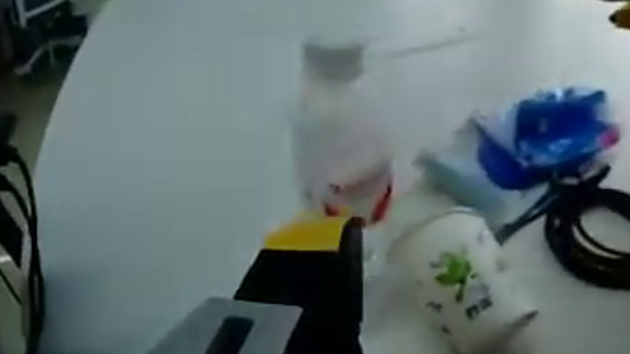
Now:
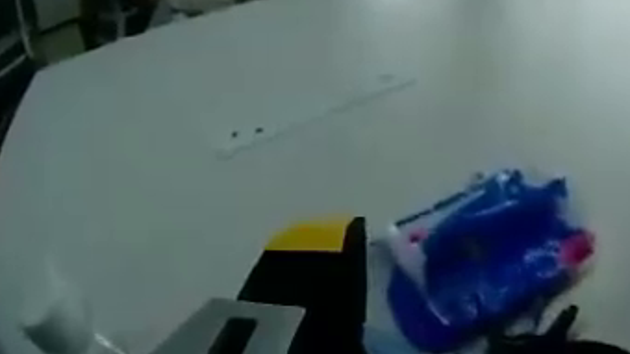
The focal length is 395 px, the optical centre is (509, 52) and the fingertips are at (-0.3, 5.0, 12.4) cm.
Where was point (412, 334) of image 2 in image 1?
[495, 177]
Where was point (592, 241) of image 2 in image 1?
[620, 132]
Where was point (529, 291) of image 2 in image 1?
[577, 156]
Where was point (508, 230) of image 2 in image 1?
[564, 117]
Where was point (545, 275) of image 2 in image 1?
[588, 149]
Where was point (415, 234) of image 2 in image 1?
[497, 120]
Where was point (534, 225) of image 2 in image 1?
[581, 117]
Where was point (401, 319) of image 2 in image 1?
[486, 168]
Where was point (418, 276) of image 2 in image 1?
[504, 137]
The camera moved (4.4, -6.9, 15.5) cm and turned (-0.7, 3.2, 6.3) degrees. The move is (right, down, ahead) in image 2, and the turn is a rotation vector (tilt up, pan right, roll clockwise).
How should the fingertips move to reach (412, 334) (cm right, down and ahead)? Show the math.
Match in image 1: (495, 177)
Lens distortion: too large to triangulate
Depth ≈ 20.0 cm
Right of the camera ≈ -6.3 cm
Down from the camera ≈ 18.1 cm
From the fingertips = (right, down, depth) − fingertips = (-6.3, 18.1, 20.0) − (-0.3, 5.0, 12.4) = (-6.0, 13.1, 7.6) cm
Between the fingers? no
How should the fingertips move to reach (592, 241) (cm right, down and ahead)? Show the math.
Match in image 1: (620, 132)
Lens distortion: too large to triangulate
Depth ≈ 26.8 cm
Right of the camera ≈ 6.2 cm
Down from the camera ≈ 14.3 cm
From the fingertips = (right, down, depth) − fingertips = (6.2, 14.3, 26.8) − (-0.3, 5.0, 12.4) = (6.5, 9.3, 14.4) cm
Between the fingers? no
